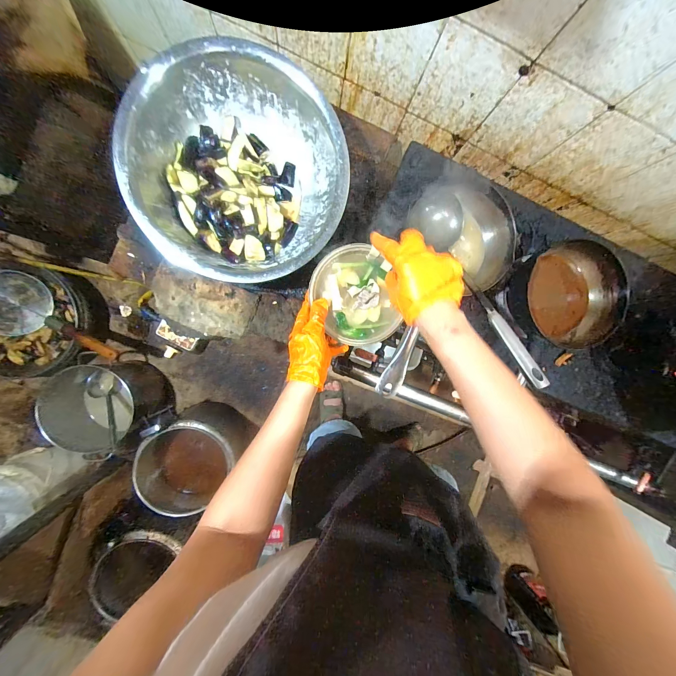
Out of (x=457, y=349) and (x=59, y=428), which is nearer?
(x=457, y=349)

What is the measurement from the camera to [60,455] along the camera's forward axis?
1.103 meters

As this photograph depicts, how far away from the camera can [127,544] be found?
46.24 inches

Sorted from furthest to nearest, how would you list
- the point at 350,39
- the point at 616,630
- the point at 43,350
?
the point at 43,350 > the point at 350,39 > the point at 616,630

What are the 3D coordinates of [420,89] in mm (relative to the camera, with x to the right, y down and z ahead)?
(166, -499, 585)

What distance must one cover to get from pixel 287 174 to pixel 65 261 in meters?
1.374

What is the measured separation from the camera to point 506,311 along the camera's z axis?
0.619 meters

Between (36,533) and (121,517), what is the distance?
0.265 m

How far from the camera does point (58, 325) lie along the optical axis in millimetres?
1167

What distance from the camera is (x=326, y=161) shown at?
0.590m

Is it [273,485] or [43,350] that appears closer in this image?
[273,485]

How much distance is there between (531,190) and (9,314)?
6.184 ft

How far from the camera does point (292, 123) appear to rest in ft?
1.997

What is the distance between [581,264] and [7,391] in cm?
206.2

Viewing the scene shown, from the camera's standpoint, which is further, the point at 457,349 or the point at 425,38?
the point at 425,38

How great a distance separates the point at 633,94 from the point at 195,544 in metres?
0.855

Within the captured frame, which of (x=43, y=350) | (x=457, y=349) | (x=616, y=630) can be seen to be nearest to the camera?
(x=616, y=630)

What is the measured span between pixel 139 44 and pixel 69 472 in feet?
4.775

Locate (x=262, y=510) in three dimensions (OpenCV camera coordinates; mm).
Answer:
(-93, 213, 359)

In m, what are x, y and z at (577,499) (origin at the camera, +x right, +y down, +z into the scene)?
(0.207, 0.140, 0.252)

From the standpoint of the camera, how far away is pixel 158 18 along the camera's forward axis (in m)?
0.672

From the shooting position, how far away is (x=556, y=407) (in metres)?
0.724

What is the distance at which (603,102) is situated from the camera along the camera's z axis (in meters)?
0.480
